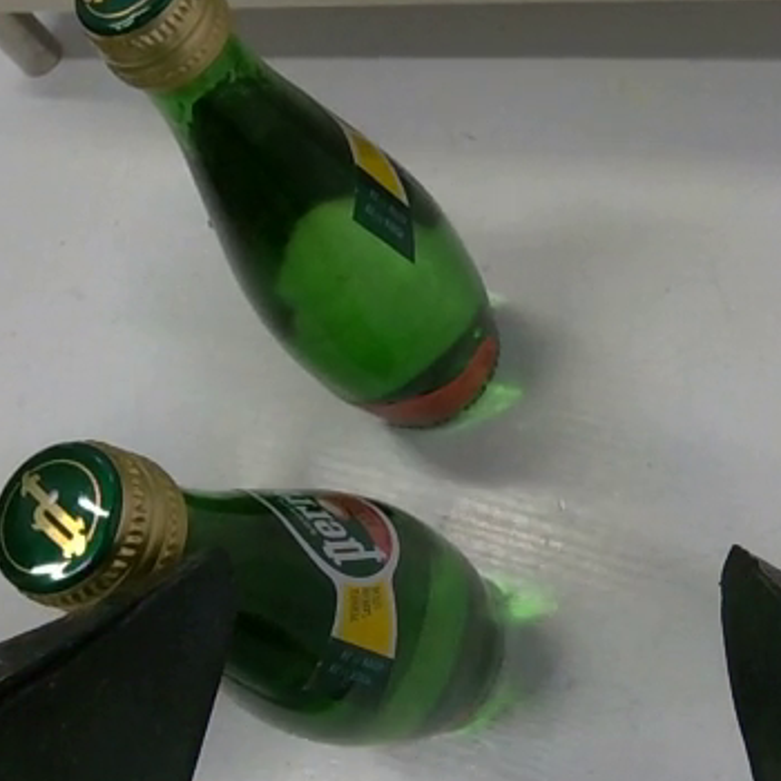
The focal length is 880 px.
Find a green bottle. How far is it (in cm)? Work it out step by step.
Position in the image: (349, 259)
Edges: (216, 231), (354, 128)
Span in the image = sqrt((354 - 216)^2 + (231 - 128)^2) = 172 px
Real span ≈ 4.4 cm
Depth = focal length * real span / span in the image = 880 * 4.4 / 172 = 22.5 cm
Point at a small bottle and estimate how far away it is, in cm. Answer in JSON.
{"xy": [364, 628], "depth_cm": 19.5}
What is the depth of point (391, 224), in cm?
23.8
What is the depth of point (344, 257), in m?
0.231
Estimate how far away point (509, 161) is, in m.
0.360
